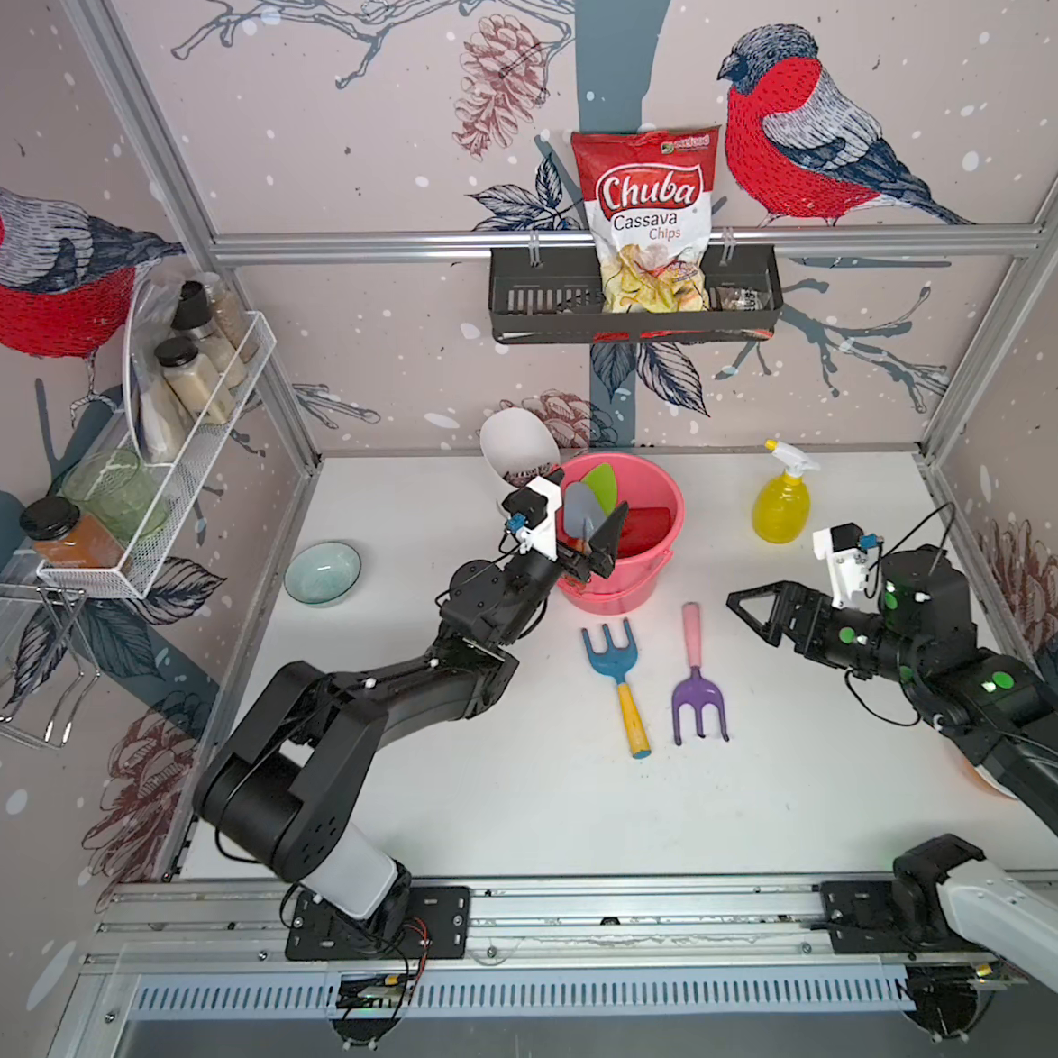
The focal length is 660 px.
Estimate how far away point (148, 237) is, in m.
0.849
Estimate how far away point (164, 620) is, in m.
0.879
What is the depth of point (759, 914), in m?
0.764
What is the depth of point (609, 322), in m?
0.901
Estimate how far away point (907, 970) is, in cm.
72.0
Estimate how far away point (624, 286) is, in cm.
88.7
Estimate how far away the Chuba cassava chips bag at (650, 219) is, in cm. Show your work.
Physical size ~ 16.1 cm
Endpoints: (588, 219), (713, 219)
Size in pixels = 713 - 588 = 125 px
Distance from the camera = focal length * physical size / size in pixels = 660 * 16.1 / 125 = 85.0 cm
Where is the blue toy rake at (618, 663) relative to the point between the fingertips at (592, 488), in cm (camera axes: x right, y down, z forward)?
3.8, 24.6, 15.8
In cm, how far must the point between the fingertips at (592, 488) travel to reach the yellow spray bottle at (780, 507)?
46.5
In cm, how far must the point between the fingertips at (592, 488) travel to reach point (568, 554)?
9.9
